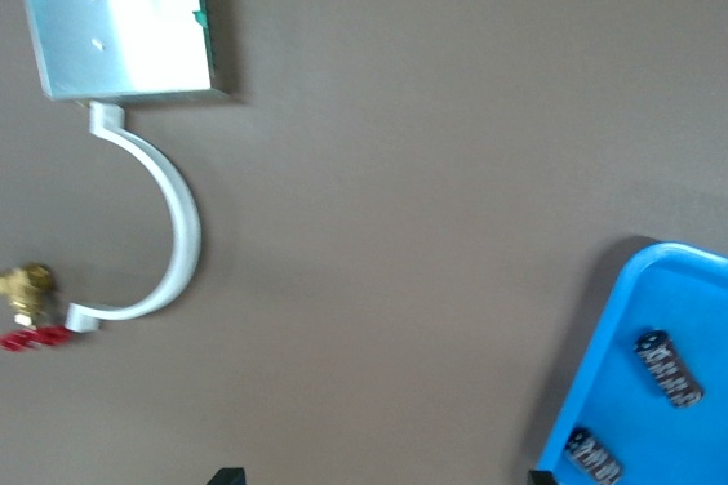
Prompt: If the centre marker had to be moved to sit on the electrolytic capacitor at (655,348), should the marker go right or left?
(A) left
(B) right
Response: (B) right

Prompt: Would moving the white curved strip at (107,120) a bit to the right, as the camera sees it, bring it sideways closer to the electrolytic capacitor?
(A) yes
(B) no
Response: (A) yes

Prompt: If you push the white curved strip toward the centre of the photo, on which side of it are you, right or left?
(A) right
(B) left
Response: (B) left

